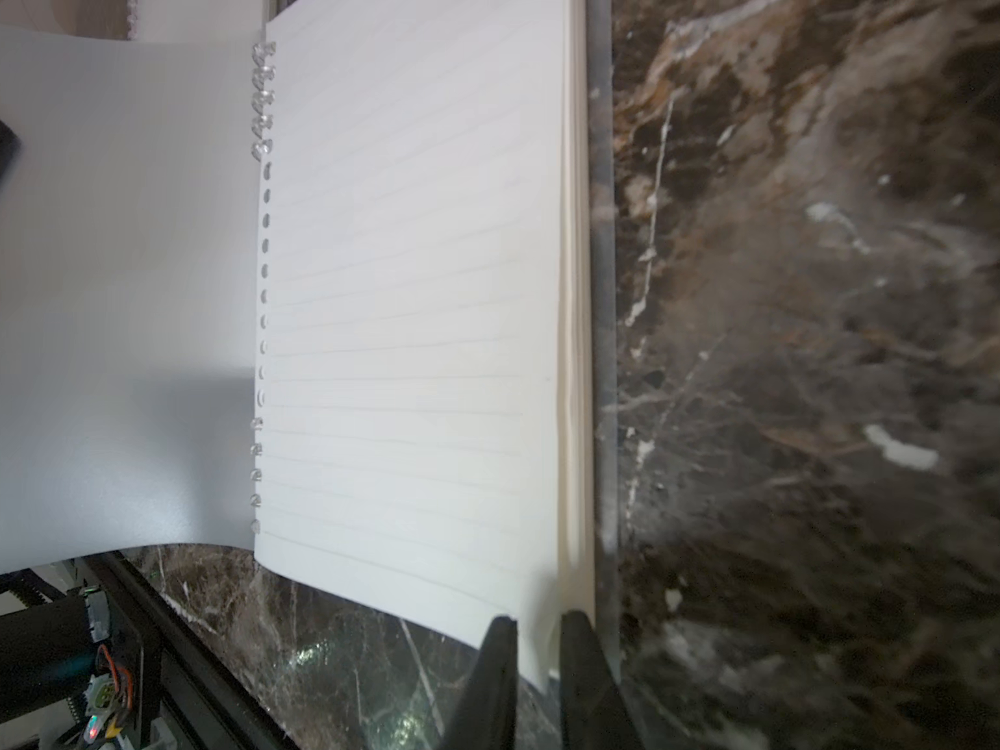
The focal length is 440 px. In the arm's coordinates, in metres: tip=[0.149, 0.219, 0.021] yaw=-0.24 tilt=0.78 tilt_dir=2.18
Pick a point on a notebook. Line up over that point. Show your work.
Notebook: at (395, 293)
Where the gripper would land: (574, 612)
Offset right in the picture ≈ -0.057 m
Offset up in the picture ≈ 0.078 m
Picture right, in the arm's axes = (cos(yaw), sin(yaw)) = (cos(-0.24), sin(-0.24)) = (0.971, -0.238)
Picture up, in the arm's axes = (-sin(yaw), cos(yaw)) = (0.238, 0.971)
Move = offset right × picture right + offset up × picture up = -0.057 × (0.971, -0.238) + 0.078 × (0.238, 0.971) = (-0.037, 0.089) m
Target = tip + move = (0.149, 0.219) + (-0.037, 0.089) = (0.112, 0.308) m
Distance to move = √((-0.037)² + 0.089²) = 0.096 m
Lined up before moving (within 0.02 m)? 0.096 ≥ 0.02, so no
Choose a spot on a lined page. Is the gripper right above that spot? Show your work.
Lined page: at (413, 185)
Where the gripper would land: (574, 612)
Offset right in the picture ≈ -0.049 m
Offset up in the picture ≈ 0.106 m
Picture right, in the arm's axes = (cos(yaw), sin(yaw)) = (cos(-0.24), sin(-0.24)) = (0.971, -0.238)
Picture up, in the arm's axes = (-sin(yaw), cos(yaw)) = (0.238, 0.971)
Move = offset right × picture right + offset up × picture up = -0.049 × (0.971, -0.238) + 0.106 × (0.238, 0.971) = (-0.022, 0.115) m
Target = tip + move = (0.149, 0.219) + (-0.022, 0.115) = (0.127, 0.334) m
Distance to move = √((-0.022)² + 0.115²) = 0.117 m
Lined up (within 0.02 m)? 0.117 ≥ 0.02, so no
